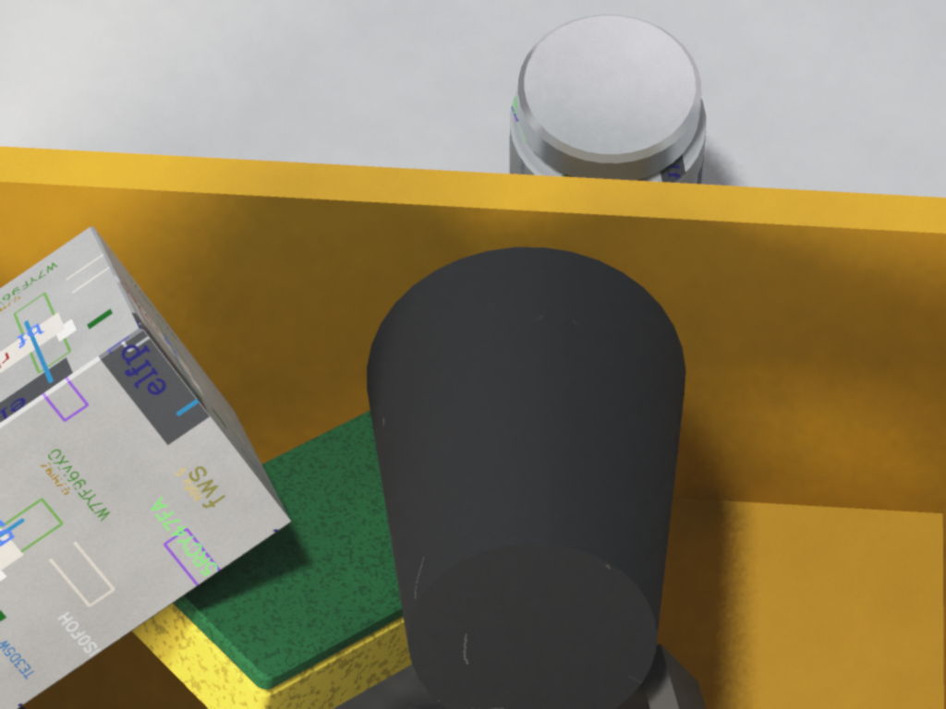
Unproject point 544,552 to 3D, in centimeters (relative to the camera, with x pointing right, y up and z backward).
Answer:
(1.8, -5.0, -79.9)

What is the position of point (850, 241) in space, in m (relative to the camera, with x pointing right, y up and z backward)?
(0.110, 0.033, -0.928)

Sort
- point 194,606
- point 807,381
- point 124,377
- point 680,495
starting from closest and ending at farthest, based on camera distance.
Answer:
point 124,377
point 194,606
point 807,381
point 680,495

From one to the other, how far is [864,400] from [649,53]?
129 millimetres

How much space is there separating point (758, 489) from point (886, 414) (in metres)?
0.065

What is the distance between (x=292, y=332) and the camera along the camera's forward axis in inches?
39.12

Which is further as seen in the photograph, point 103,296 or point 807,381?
point 807,381

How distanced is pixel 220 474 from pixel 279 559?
60 mm

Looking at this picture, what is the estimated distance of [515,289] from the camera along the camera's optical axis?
0.869m

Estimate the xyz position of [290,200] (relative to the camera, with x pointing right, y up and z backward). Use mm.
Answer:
(-53, 45, -931)

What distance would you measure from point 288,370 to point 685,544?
148 mm

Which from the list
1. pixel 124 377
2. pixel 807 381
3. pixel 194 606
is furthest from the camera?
pixel 807 381

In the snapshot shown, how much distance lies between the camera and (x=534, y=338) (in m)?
0.855

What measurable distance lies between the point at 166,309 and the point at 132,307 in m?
0.152

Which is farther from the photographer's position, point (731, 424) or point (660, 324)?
point (731, 424)

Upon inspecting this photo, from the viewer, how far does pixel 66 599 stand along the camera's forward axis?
85.5 cm

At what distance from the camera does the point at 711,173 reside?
1.138m

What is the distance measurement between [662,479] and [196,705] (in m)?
0.240

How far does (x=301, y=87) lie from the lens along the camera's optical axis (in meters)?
1.160

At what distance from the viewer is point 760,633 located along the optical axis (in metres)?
1.040

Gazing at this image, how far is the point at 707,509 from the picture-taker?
1064mm

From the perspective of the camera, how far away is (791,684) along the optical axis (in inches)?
40.57
